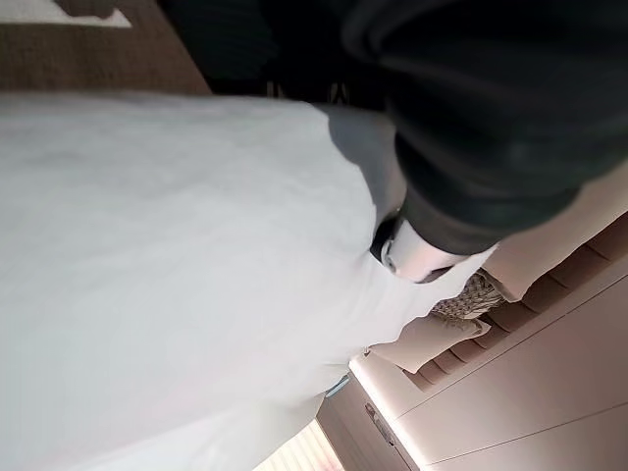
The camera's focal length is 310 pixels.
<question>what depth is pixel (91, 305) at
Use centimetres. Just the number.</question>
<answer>9.0</answer>
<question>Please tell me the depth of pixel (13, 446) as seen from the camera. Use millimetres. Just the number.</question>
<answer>91</answer>
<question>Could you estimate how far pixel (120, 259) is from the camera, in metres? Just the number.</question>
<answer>0.090</answer>
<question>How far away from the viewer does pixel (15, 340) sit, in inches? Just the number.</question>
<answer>3.2</answer>
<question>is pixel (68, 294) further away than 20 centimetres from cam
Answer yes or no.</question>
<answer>no</answer>
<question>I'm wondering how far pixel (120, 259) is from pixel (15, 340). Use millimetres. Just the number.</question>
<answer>33</answer>
